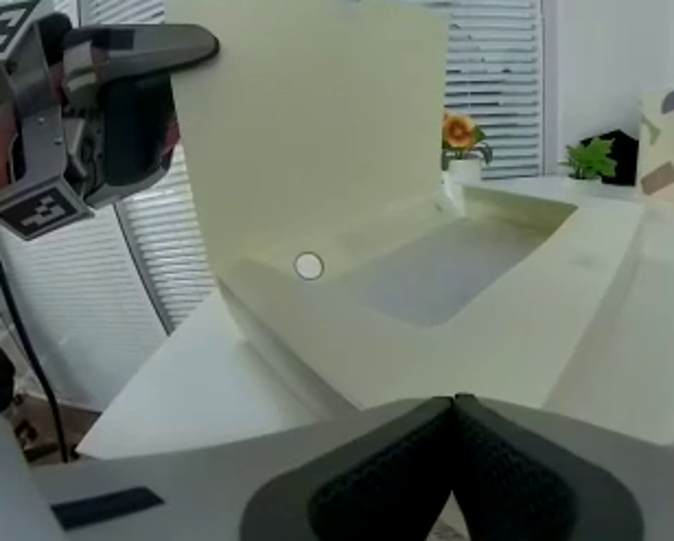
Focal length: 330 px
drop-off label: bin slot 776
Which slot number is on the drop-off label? slot 776
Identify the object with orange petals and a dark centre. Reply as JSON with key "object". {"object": "flower in a white pot"}
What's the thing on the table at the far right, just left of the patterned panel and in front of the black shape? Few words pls green leafy potted plant
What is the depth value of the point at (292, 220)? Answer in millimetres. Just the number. 303
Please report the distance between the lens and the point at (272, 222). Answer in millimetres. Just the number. 295
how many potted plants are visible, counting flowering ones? There are two potted plants.
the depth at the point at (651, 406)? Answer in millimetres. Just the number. 124
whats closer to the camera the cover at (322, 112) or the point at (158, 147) point at (158, 147)
